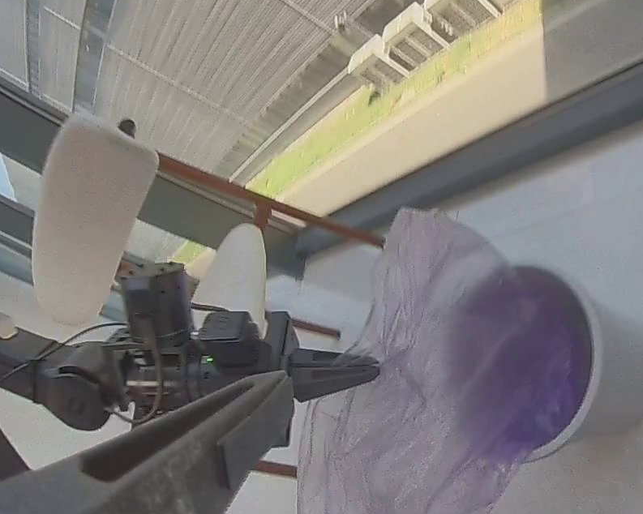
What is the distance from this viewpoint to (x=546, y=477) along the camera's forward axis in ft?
1.839

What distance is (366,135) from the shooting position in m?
0.949

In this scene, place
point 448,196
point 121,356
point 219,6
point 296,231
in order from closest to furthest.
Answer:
point 121,356 < point 219,6 < point 448,196 < point 296,231

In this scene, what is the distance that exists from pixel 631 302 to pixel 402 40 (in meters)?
0.600

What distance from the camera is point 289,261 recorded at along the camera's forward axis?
158.4cm

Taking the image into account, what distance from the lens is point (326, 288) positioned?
143.6cm

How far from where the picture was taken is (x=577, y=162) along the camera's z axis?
65.2 cm

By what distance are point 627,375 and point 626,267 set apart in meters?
0.229

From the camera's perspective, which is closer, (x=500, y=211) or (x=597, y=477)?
(x=597, y=477)

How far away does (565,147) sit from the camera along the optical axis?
0.668 m

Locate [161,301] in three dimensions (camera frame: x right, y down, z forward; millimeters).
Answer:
(-126, 36, 348)

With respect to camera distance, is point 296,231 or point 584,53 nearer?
point 584,53

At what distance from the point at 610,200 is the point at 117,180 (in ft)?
2.773

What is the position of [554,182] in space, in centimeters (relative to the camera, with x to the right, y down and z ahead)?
(42.4, -13.2, 69.1)

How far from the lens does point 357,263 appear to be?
4.255 feet

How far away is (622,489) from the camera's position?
1.471ft

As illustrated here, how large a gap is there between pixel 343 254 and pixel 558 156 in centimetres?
81.5

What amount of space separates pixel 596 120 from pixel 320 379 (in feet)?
2.006

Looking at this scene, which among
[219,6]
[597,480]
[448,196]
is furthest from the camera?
[448,196]

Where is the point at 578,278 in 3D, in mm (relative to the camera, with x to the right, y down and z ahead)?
(403, 48, 597)

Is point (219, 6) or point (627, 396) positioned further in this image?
point (219, 6)

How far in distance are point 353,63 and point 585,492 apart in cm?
84.6

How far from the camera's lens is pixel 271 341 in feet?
1.198
